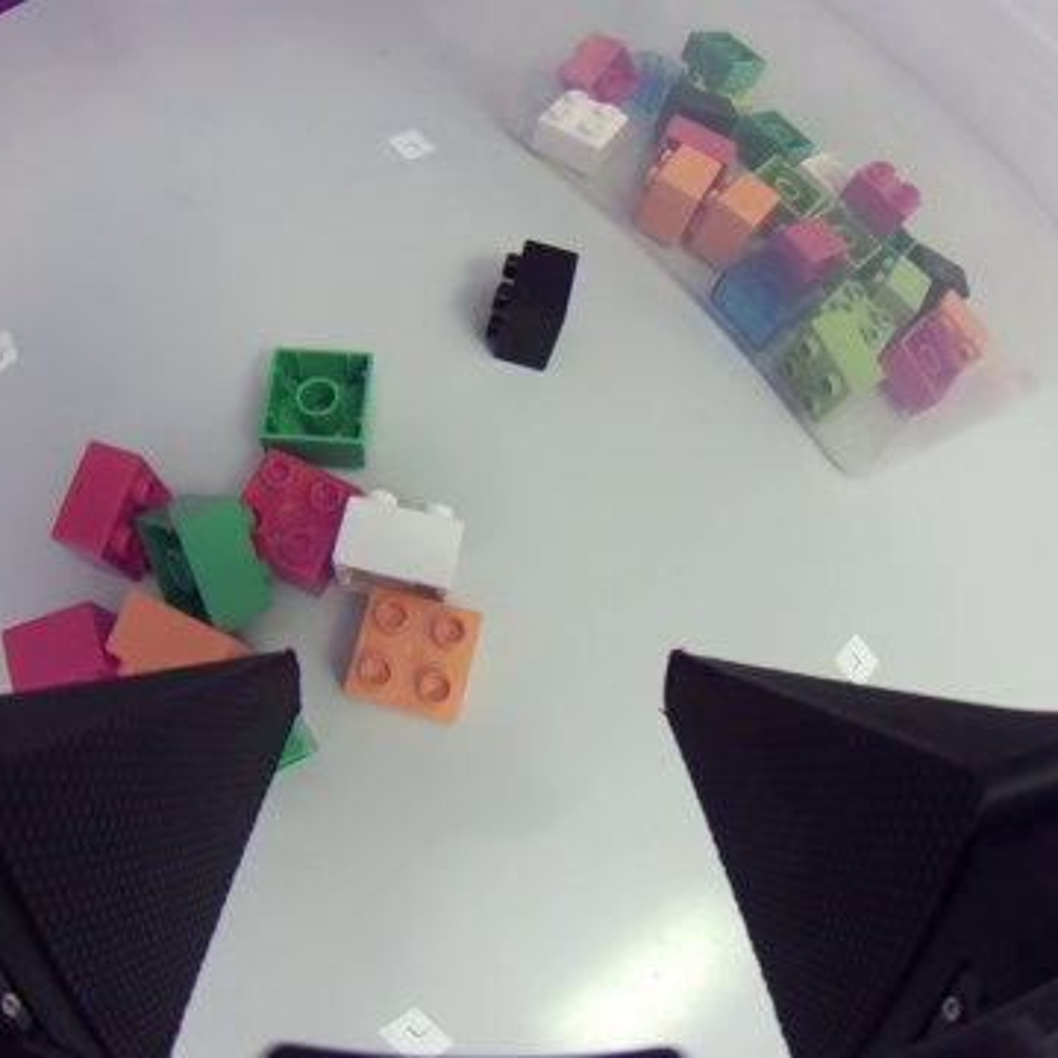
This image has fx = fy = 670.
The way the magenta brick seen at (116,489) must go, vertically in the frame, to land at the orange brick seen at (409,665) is down.
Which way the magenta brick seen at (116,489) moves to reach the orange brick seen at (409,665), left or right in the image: right.
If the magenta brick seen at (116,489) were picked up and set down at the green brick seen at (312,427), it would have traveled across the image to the right.
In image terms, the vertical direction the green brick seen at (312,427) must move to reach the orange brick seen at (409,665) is down.
